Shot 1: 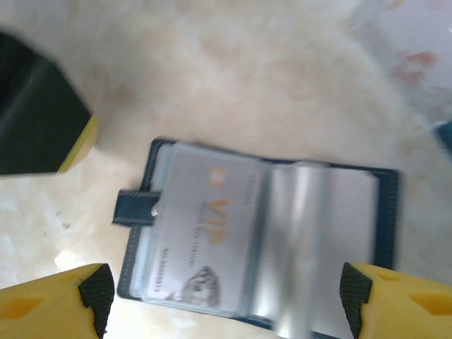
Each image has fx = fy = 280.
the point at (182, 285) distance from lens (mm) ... 165
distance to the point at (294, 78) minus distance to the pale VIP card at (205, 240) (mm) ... 31
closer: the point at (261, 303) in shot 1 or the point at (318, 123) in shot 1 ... point at (261, 303) in shot 1
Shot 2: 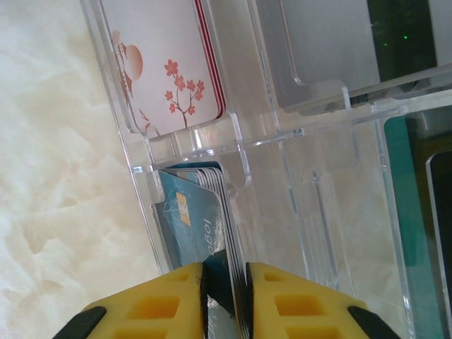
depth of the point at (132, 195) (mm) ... 126
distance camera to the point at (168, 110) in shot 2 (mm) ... 102
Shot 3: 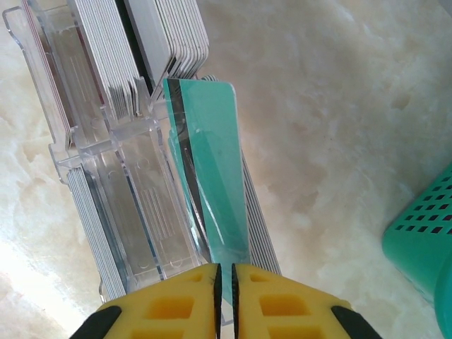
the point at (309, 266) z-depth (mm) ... 223
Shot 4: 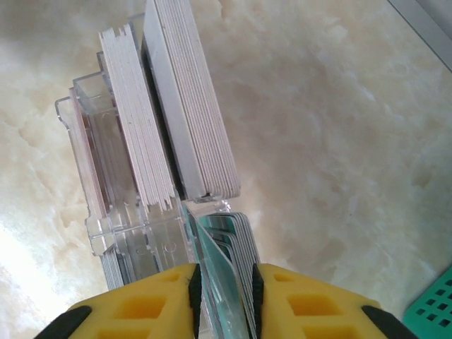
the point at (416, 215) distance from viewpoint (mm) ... 230
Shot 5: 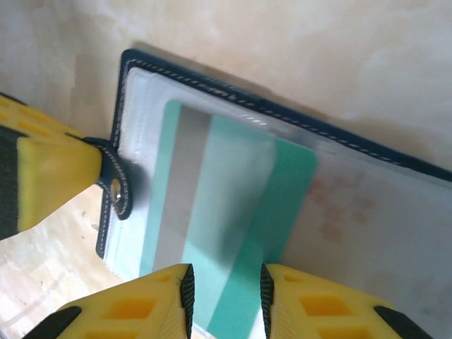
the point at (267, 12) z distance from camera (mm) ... 84
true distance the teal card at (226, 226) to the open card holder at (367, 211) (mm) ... 46
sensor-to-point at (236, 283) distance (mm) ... 104
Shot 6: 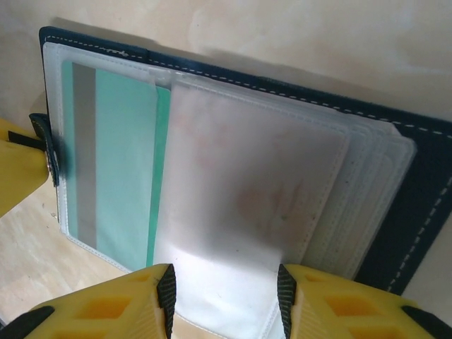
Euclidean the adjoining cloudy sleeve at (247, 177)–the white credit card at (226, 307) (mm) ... 58
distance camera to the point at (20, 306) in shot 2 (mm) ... 110
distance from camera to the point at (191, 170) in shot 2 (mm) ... 82
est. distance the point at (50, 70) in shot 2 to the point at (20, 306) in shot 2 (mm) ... 96
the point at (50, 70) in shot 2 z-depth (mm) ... 112
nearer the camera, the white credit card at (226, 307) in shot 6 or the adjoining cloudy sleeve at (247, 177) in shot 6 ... adjoining cloudy sleeve
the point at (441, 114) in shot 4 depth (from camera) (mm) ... 236
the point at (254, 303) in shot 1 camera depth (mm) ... 167
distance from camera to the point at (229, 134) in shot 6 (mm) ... 89
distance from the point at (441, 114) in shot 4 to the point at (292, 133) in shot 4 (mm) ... 132
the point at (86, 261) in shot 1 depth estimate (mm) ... 177
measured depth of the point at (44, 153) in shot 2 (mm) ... 112
